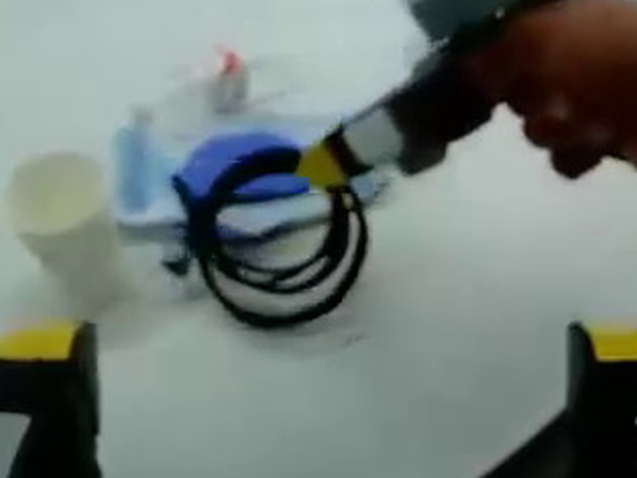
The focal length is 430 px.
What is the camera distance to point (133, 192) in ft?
0.98

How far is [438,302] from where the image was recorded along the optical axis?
278 mm

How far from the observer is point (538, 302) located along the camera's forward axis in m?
0.28

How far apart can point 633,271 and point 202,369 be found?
332 mm

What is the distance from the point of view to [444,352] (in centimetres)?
25.4

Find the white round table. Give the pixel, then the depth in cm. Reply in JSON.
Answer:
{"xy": [473, 304], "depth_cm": 27.7}

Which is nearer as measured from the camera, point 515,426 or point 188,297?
point 515,426

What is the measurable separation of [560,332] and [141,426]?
26.8 cm

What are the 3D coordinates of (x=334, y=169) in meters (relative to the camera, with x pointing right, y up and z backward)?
(0.008, 0.035, -0.214)

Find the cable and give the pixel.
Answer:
(269, 259)

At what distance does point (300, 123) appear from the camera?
368mm

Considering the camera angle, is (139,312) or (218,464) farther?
(139,312)

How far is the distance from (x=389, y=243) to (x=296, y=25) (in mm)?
372

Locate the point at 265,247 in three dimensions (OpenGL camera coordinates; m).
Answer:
(-0.036, -0.006, -0.299)

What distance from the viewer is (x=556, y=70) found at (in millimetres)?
116

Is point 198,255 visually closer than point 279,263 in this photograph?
Yes

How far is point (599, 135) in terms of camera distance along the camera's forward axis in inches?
4.90

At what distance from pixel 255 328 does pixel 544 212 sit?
251mm

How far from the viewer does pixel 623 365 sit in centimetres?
8.0

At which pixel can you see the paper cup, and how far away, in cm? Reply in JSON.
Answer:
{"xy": [66, 218], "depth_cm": 20.2}
